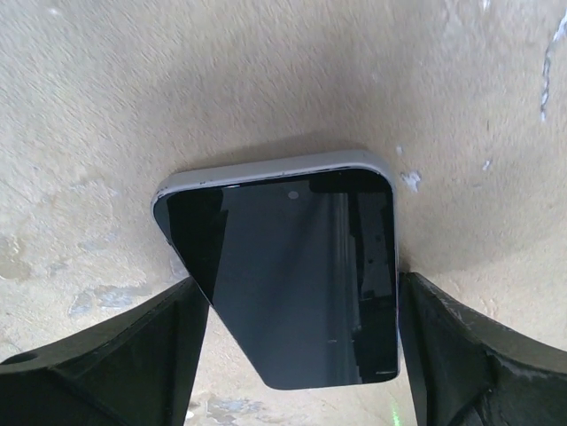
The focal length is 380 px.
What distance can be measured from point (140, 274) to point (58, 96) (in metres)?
0.07

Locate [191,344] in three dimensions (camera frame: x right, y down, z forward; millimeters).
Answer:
(-29, 42, 125)

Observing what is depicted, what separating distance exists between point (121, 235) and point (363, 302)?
89 millimetres

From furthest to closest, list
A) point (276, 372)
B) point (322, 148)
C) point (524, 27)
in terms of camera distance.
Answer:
point (276, 372)
point (322, 148)
point (524, 27)

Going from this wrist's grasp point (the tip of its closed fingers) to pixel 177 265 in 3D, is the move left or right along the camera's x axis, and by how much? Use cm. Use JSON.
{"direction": "left", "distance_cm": 4.7}

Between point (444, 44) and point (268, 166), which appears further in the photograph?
point (268, 166)

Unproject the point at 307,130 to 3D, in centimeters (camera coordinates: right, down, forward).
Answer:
(0.7, -2.2, 10.3)

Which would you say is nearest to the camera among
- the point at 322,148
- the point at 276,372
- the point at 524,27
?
the point at 524,27

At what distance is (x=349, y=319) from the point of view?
149 mm

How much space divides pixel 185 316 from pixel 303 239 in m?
0.04

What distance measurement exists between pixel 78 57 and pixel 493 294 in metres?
0.17

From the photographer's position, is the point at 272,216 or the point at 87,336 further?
the point at 272,216

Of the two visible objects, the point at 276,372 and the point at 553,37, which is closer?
the point at 553,37

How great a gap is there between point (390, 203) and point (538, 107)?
0.05 meters

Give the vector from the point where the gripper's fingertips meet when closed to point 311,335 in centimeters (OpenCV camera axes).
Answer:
(0.3, 2.5, 1.1)

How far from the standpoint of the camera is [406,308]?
12.9 cm

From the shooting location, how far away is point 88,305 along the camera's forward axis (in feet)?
0.54

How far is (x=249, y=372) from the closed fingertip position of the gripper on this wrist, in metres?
0.09

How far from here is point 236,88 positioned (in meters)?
0.10

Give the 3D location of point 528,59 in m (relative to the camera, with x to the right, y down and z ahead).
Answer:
(0.060, -0.038, 0.087)

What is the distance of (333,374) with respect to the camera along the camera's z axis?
18.1 centimetres

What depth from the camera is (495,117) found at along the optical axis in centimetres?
9.8

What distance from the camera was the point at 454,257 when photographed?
0.14 metres

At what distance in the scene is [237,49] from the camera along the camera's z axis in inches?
3.52

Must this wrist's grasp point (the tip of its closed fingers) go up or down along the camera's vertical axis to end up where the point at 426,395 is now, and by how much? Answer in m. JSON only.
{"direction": "down", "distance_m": 0.026}

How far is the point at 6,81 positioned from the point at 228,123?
0.05 m

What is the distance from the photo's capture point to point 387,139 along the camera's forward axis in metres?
0.10
